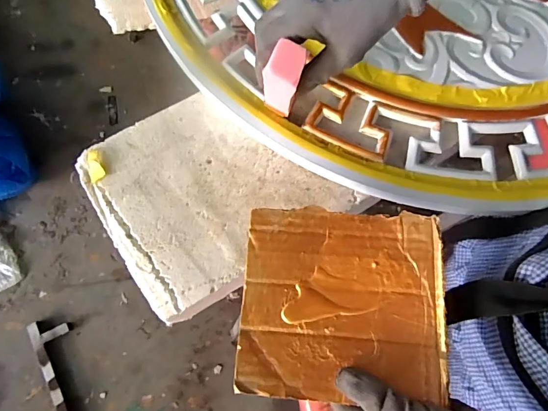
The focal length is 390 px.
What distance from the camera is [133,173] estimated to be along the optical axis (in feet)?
1.344

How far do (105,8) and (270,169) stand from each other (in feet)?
1.096

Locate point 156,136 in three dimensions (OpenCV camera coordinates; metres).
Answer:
(-0.128, -0.074, 0.420)

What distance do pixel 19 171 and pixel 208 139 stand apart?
3.461 feet

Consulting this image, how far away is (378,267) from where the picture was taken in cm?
32.2

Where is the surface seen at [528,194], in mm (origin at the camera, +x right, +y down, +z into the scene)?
(256, -11, 390)

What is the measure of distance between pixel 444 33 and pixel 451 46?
0.059 feet

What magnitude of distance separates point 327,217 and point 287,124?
0.410ft

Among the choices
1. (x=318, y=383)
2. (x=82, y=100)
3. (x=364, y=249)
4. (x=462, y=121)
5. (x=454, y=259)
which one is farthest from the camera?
(x=82, y=100)

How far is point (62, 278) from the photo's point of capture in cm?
124.9

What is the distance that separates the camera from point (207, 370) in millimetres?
1161

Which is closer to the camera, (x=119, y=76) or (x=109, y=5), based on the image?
(x=109, y=5)

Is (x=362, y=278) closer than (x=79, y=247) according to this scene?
Yes

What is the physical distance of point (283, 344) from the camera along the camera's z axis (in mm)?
308

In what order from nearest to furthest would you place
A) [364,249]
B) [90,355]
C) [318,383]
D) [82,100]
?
1. [318,383]
2. [364,249]
3. [90,355]
4. [82,100]

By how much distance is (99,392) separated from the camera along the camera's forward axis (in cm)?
114.9

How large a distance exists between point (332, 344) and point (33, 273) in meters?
1.258

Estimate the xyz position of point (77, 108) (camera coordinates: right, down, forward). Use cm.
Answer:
(-72.8, -36.0, 143.6)

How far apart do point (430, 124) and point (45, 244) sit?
128.0 centimetres

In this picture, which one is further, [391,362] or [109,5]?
[109,5]

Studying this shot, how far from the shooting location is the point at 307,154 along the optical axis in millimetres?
400

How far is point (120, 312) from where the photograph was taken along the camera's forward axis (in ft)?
4.014

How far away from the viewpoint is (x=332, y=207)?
408 millimetres
